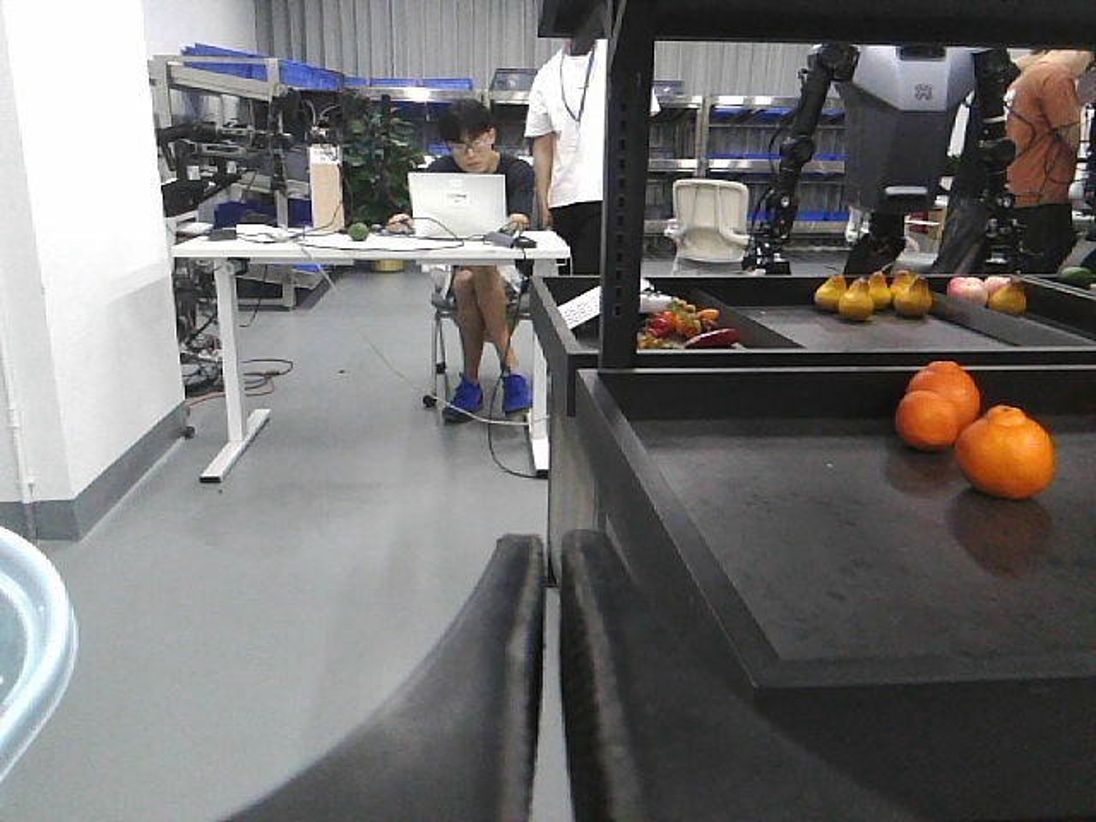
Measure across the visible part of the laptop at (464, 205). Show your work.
True size ≈ 31.5 cm
Opposite edges: (411, 205), (506, 205)
Apparent size = 506 − 411 = 95 px
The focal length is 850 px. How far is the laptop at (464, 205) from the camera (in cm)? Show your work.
Distance from the camera = focal length × true size ÷ apparent size = 850 × 31.5 ÷ 95 = 281.8 cm
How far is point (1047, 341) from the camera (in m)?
1.593
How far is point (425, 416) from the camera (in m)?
3.388
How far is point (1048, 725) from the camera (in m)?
0.491
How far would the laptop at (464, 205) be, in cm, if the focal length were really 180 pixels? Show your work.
Distance from the camera = focal length × true size ÷ apparent size = 180 × 31.5 ÷ 95 = 59.7 cm
